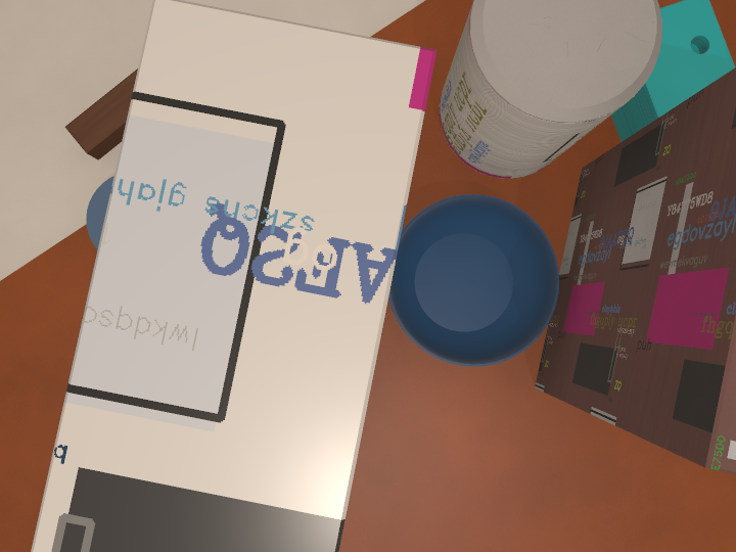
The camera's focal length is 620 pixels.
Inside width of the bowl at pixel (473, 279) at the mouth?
82 mm

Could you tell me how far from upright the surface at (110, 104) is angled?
90 deg

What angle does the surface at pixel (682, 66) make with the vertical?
90 deg

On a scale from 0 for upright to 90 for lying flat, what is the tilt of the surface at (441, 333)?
50 deg

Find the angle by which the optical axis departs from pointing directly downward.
3 deg

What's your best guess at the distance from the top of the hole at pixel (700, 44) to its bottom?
9 mm

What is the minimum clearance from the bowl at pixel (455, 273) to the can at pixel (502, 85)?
18 mm

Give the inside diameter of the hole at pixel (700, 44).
9 mm

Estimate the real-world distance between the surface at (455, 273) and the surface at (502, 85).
121 mm

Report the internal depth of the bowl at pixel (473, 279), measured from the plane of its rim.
29 mm

